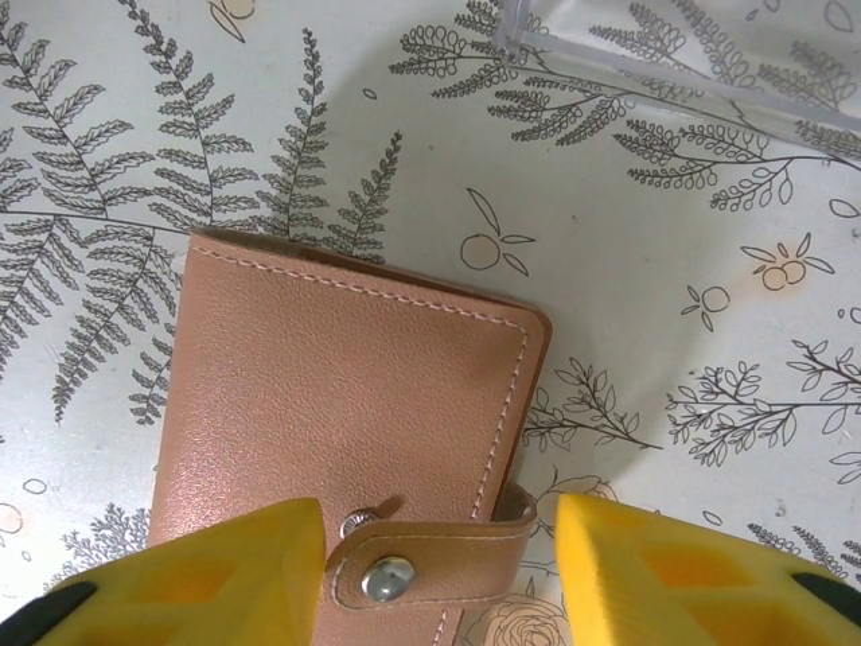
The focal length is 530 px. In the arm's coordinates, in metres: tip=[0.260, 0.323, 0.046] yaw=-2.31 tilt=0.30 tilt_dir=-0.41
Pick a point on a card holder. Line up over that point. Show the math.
Card holder: at (337, 392)
Going straight down, the gripper lands at: (446, 488)
Offset right in the image ≈ -0.021 m
Offset up in the image ≈ 0.020 m
Image right, in the arm's axes = (cos(yaw), sin(yaw)) = (cos(-2.31), sin(-2.31)) = (-0.674, -0.739)
Image up, in the arm's axes = (-sin(yaw), cos(yaw)) = (0.739, -0.674)
Move = offset right · image right + offset up · image up = -0.021 · (-0.674, -0.739) + 0.020 · (0.739, -0.674) = (0.029, 0.002) m
New position = tip + move = (0.260, 0.323) + (0.029, 0.002) = (0.289, 0.325) m
Length of the move = √(0.029² + 0.002²) = 0.029 m
Lined up to begin with (within 0.02 m)? 0.029 ≥ 0.02, so no
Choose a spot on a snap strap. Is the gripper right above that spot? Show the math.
Snap strap: at (443, 545)
Going straight down, the gripper lands at: (446, 488)
Offset right in the image ≈ 0.000 m
Offset up in the image ≈ -0.008 m
Image right, in the arm's axes = (cos(yaw), sin(yaw)) = (cos(-2.31), sin(-2.31)) = (-0.674, -0.739)
Image up, in the arm's axes = (-sin(yaw), cos(yaw)) = (0.739, -0.674)
Move = offset right · image right + offset up · image up = 0.000 · (-0.674, -0.739) + (-0.008) · (0.739, -0.674) = (-0.006, 0.005) m
New position = tip + move = (0.260, 0.323) + (-0.006, 0.005) = (0.254, 0.328) m
Length of the move = √((-0.006)² + 0.005²) = 0.008 m
Lined up (within 0.02 m)? 0.008 < 0.02, so yes
